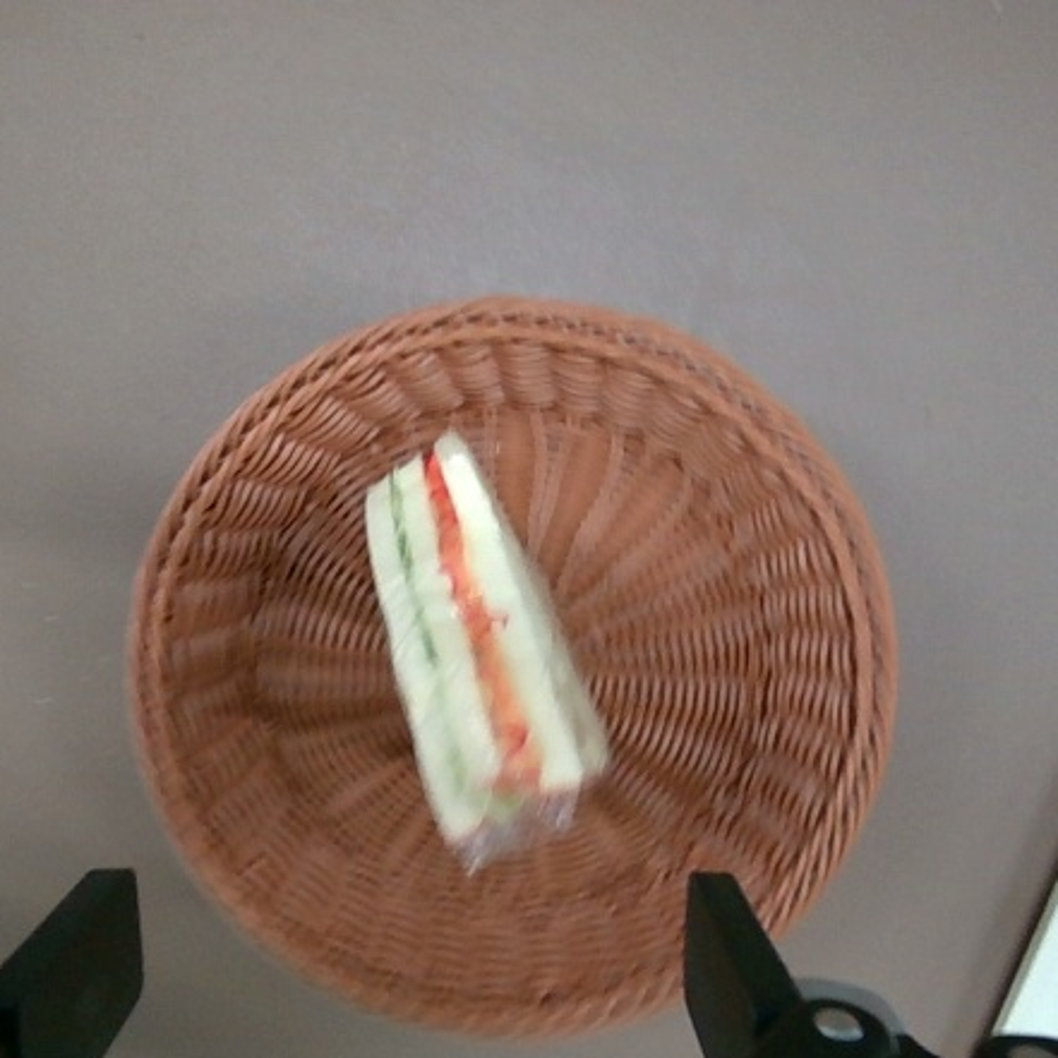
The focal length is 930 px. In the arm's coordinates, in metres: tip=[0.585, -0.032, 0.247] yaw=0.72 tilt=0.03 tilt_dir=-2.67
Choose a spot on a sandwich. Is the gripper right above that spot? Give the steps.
Sandwich: pixel (476, 660)
Where the gripper would land: (460, 680)
Error right in the image ~ 0.005 m
Error up in the image ~ 0.005 m
Image right, in the arm's axes = (cos(yaw), sin(yaw)) = (cos(0.72), sin(0.72)) = (0.752, 0.659)
Image up, in the arm's axes = (-sin(yaw), cos(yaw)) = (-0.659, 0.752)
Move = error right * image right + error up * image up = 0.005 * (0.752, 0.659) + 0.005 * (-0.659, 0.752) = (0.000, 0.007) m
New position = tip + move = (0.585, -0.032) + (0.000, 0.007) = (0.585, -0.025) m
Distance to move = sqrt(0.000**2 + 0.007**2) = 0.007 m
Lined up (within 0.02 m)? 0.007 < 0.02, so yes
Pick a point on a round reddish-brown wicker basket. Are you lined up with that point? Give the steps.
Round reddish-brown wicker basket: pixel (723, 723)
Where the gripper would land: (460, 680)
Error right in the image ~ 0.108 m
Error up in the image ~ -0.044 m
Image right, in the arm's axes = (cos(yaw), sin(yaw)) = (cos(0.72), sin(0.72)) = (0.752, 0.659)
Image up, in the arm's axes = (-sin(yaw), cos(yaw)) = (-0.659, 0.752)
Move = error right * image right + error up * image up = 0.108 * (0.752, 0.659) + (-0.044) * (-0.659, 0.752) = (0.110, 0.038) m
New position = tip + move = (0.585, -0.032) + (0.110, 0.038) = (0.695, 0.006) m
Distance to move = sqrt(0.110**2 + 0.038**2) = 0.116 m
Lined up (within 0.02 m)? 0.116 >= 0.02, so no
